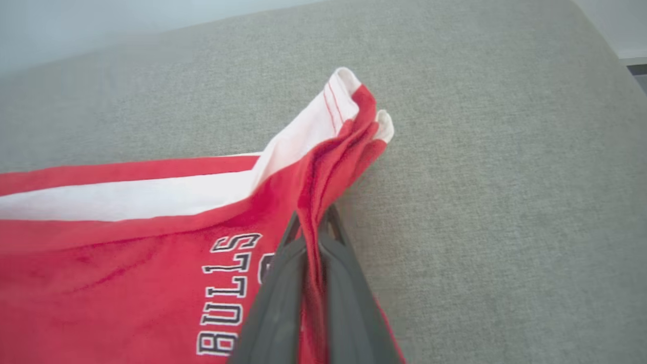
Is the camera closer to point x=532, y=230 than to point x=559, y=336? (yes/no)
No
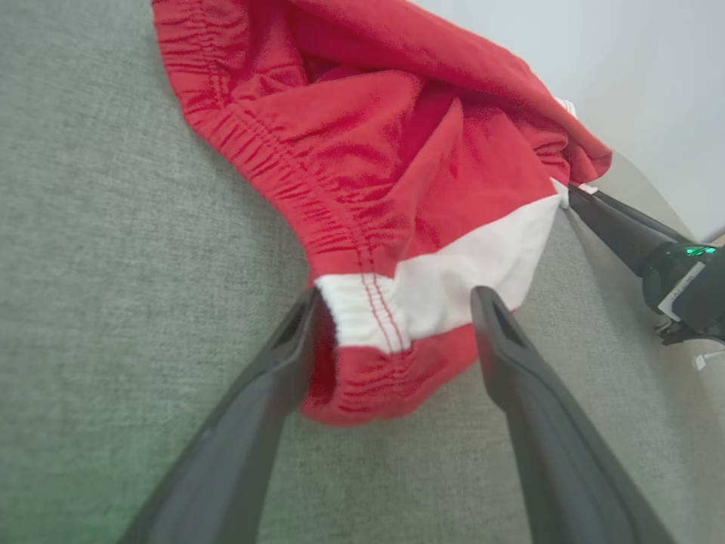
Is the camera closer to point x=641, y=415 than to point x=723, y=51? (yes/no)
Yes
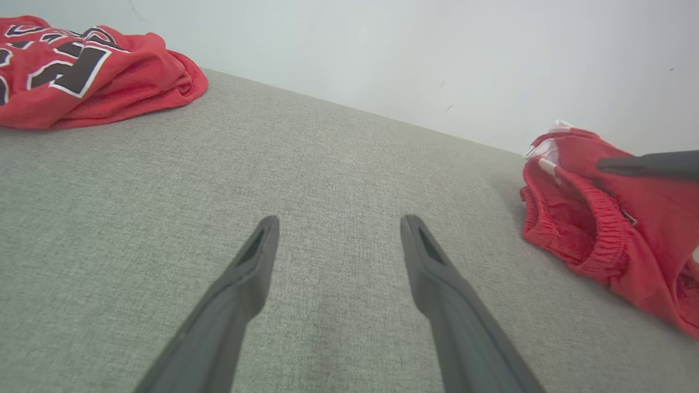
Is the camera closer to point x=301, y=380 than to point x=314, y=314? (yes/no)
Yes
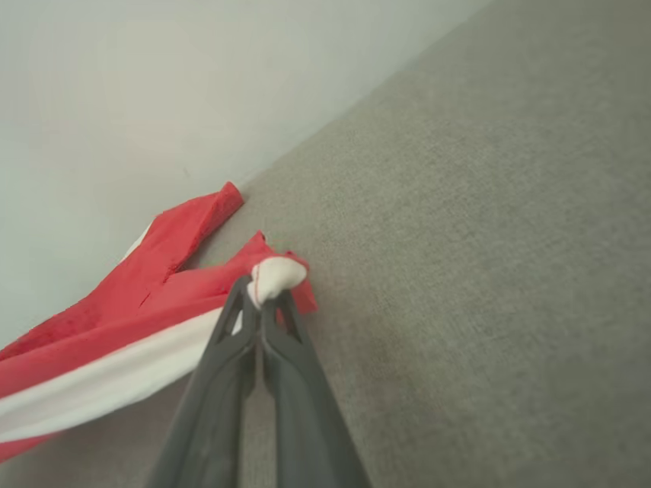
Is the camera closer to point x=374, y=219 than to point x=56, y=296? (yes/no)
Yes
